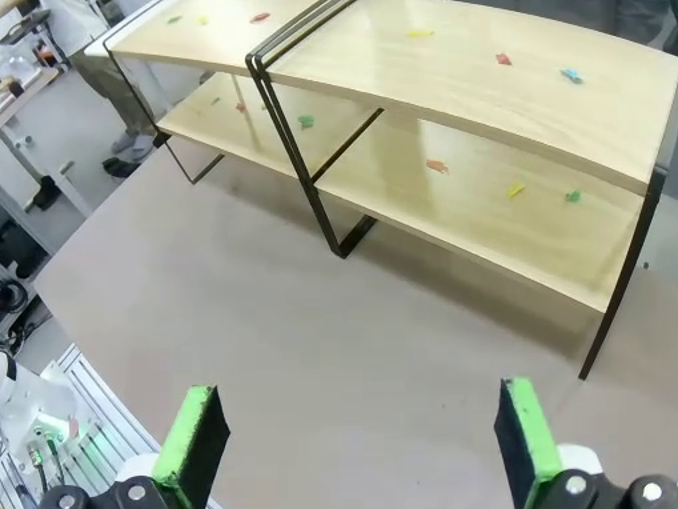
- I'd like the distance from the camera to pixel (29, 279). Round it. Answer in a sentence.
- Pixel (29, 279) sits 215 centimeters from the camera.
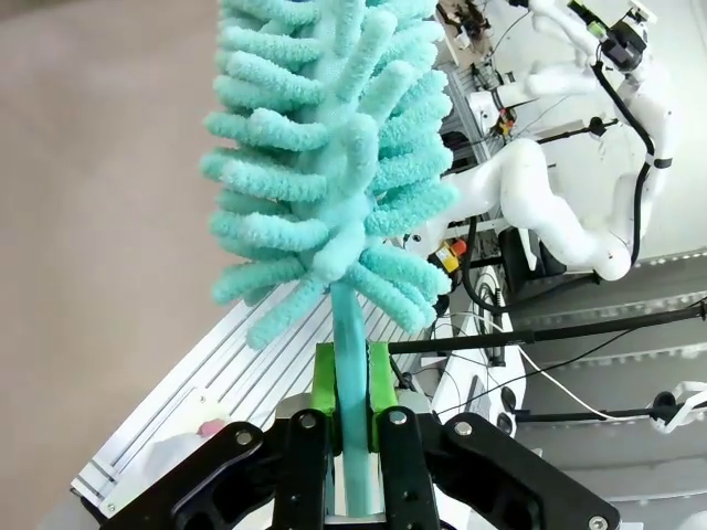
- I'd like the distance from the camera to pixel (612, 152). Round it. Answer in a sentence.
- Pixel (612, 152) sits 266 centimeters from the camera.
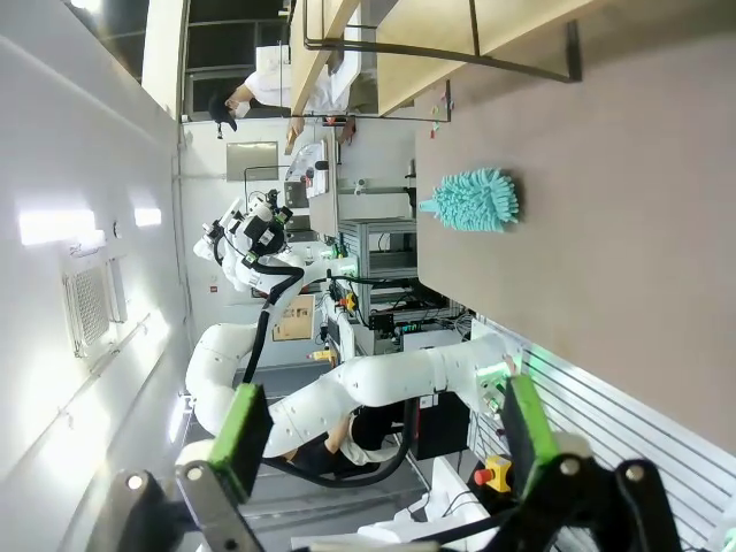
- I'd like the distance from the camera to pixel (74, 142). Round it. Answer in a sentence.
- Pixel (74, 142) sits 250 centimeters from the camera.
